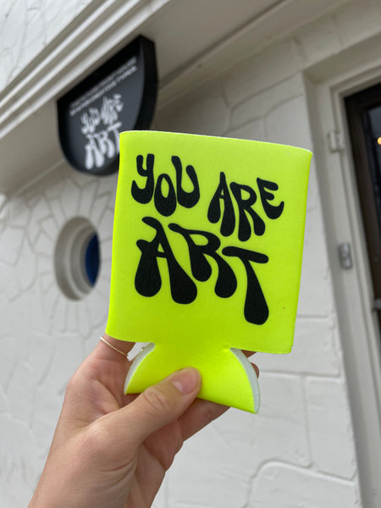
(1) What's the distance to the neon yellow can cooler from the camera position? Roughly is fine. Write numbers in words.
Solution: twenty-three centimetres
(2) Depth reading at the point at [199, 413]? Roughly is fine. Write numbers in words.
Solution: twenty-eight centimetres
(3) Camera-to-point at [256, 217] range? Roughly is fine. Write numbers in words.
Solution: twenty-three centimetres
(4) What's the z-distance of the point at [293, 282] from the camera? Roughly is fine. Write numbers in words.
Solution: twenty-three centimetres
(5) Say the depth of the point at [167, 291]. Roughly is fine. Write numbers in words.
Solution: twenty-three centimetres
